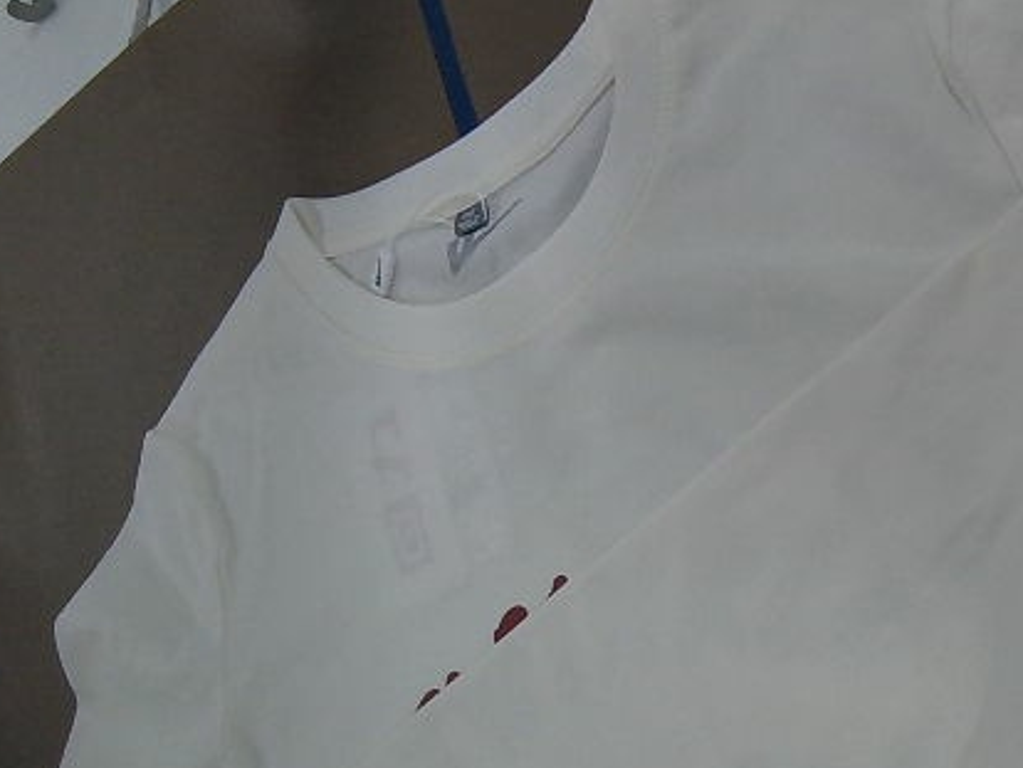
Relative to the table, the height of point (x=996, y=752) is 1.6 cm.
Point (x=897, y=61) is 0.0 cm above the table.
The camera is 34.5 cm above the table.
